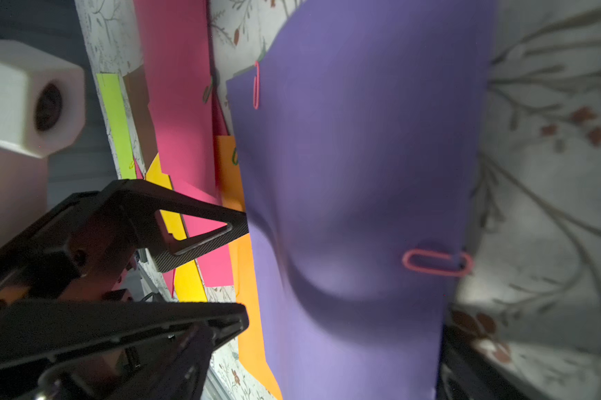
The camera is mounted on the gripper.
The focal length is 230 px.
- You're trying to reach the pink paperclip located at (436, 263). Move left or right? Return JSON.
- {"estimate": "right"}
- Where is the pink paperclip located at (436, 263) vertically relative to where my hand is pointing, in the wrist camera image? Report lengths in metres. Return JSON. Count up as positive.
- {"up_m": 0.032}
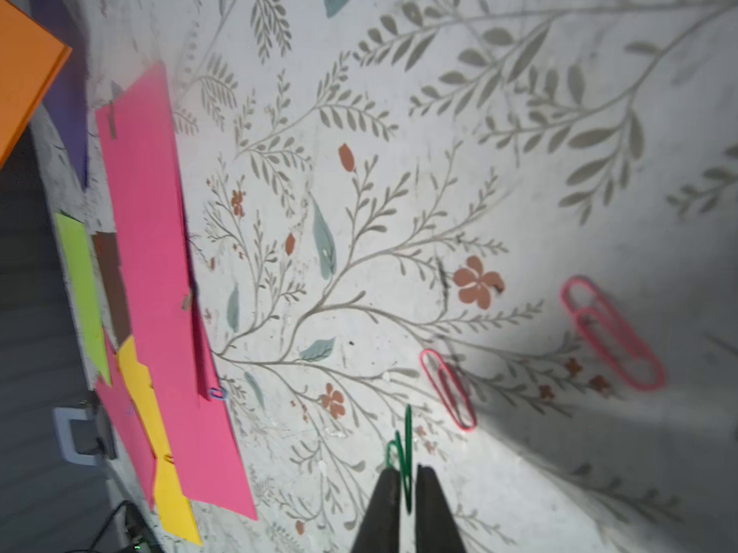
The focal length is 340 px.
- You're trying to reach the blue clip located at (216, 392). Move left or right? Return JSON.
- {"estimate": "left"}
